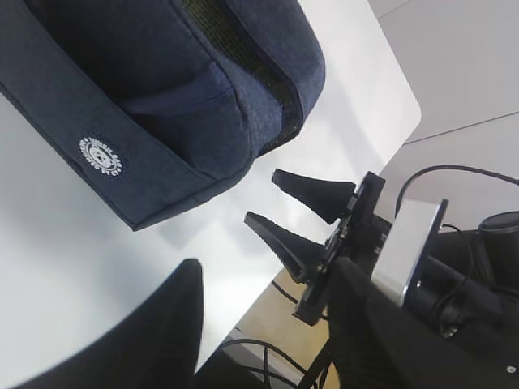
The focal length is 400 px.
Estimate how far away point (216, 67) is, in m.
0.209
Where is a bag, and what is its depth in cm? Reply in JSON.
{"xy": [162, 105], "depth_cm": 23.5}
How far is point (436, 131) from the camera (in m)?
1.344
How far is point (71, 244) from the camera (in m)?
0.333
